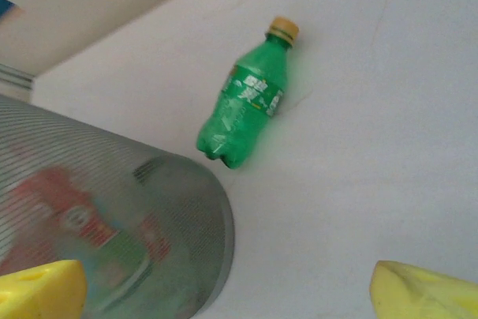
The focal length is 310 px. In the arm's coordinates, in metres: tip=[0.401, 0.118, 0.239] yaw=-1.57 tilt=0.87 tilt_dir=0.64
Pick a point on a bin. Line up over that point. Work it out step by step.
Bin: pixel (131, 213)
Spot straight below the gripper: (371, 245)
Error right in the picture ≈ -0.155 m
Error up in the picture ≈ 0.025 m
Picture right, in the arm's axes = (cos(yaw), sin(yaw)) = (cos(-1.57), sin(-1.57)) = (0.001, -1.000)
Picture up, in the arm's axes = (-sin(yaw), cos(yaw)) = (1.000, 0.001)
Move = error right × picture right + error up × picture up = -0.155 × (0.001, -1.000) + 0.025 × (1.000, 0.001) = (0.025, 0.155) m
New position = tip + move = (0.401, 0.118) + (0.025, 0.155) = (0.426, 0.273) m
Length of the move = √(0.025² + 0.155²) = 0.157 m
Already lined up (within 0.02 m)? 0.157 ≥ 0.02, so no
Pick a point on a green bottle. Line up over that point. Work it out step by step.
Green bottle: pixel (245, 106)
Spot straight below the gripper: (371, 245)
Error right in the picture ≈ -0.096 m
Error up in the picture ≈ 0.132 m
Picture right, in the arm's axes = (cos(yaw), sin(yaw)) = (cos(-1.57), sin(-1.57)) = (0.001, -1.000)
Picture up, in the arm's axes = (-sin(yaw), cos(yaw)) = (1.000, 0.001)
Move = error right × picture right + error up × picture up = -0.096 × (0.001, -1.000) + 0.132 × (1.000, 0.001) = (0.132, 0.096) m
New position = tip + move = (0.401, 0.118) + (0.132, 0.096) = (0.533, 0.214) m
Length of the move = √(0.132² + 0.096²) = 0.163 m
Already lined up (within 0.02 m)? 0.163 ≥ 0.02, so no
